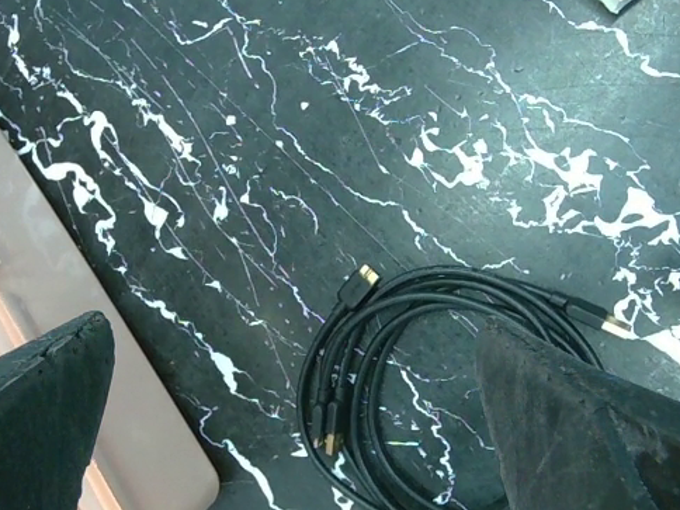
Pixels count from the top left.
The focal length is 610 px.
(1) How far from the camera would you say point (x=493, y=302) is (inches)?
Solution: Roughly 12.8in from the viewpoint.
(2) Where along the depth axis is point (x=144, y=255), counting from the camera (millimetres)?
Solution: Estimated at 395mm.
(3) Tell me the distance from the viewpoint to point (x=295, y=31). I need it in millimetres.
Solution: Roughly 355mm.
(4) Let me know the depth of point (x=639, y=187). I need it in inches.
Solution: Around 12.0in.
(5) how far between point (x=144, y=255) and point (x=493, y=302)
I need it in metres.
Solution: I get 0.223m.
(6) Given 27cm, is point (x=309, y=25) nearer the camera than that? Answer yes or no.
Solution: No.
